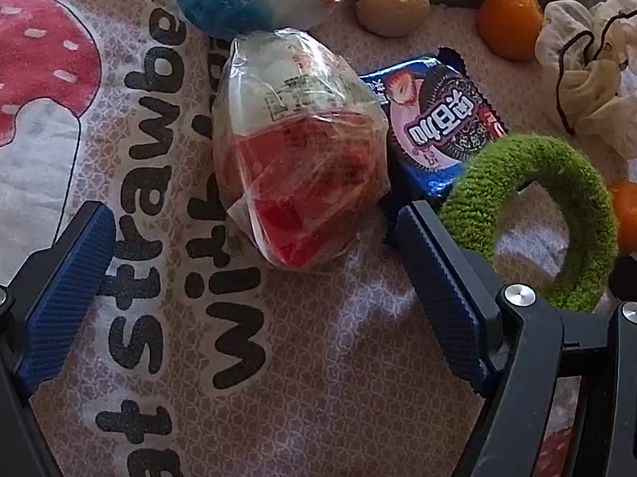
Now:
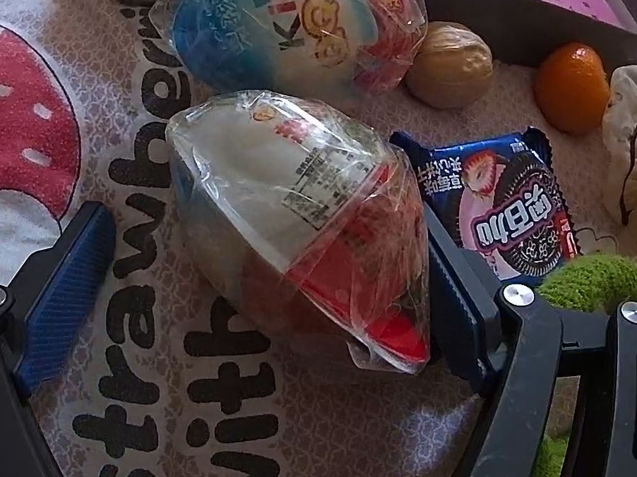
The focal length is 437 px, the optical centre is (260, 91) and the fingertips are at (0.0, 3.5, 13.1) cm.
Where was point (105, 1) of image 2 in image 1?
out of view
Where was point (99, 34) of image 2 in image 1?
out of view
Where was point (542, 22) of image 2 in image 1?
out of view
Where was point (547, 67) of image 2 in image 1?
[486, 4]
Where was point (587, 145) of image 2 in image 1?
[529, 67]
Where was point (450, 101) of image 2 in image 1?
[394, 29]
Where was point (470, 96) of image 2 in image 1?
[410, 24]
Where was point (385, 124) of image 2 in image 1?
[339, 49]
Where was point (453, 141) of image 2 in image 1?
[393, 62]
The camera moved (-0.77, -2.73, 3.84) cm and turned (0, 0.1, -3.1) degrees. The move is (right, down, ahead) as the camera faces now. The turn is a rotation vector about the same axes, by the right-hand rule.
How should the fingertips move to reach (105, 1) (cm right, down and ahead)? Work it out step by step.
Same point in image 1: out of view, so can't triangulate
Estimated depth ≈ 15.6 cm
Right of the camera ≈ -5.9 cm
Down from the camera ≈ -3.4 cm
Offset = (right, down, depth) − fingertips = (-5.9, -3.4, 15.6) − (0.0, 3.5, 13.1) = (-5.9, -6.9, 2.5) cm
Between the fingers? no
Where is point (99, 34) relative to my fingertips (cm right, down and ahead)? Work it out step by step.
Same point in image 1: out of view, so can't triangulate
Estimated depth ≈ 14.2 cm
Right of the camera ≈ -5.5 cm
Down from the camera ≈ -1.9 cm
Offset = (right, down, depth) − fingertips = (-5.5, -1.9, 14.2) − (0.0, 3.5, 13.1) = (-5.5, -5.4, 1.1) cm
Between the fingers? no
